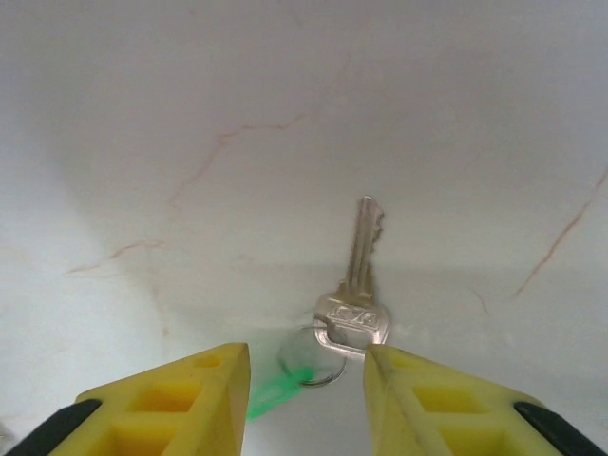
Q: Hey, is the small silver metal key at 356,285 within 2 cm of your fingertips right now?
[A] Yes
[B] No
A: [B]
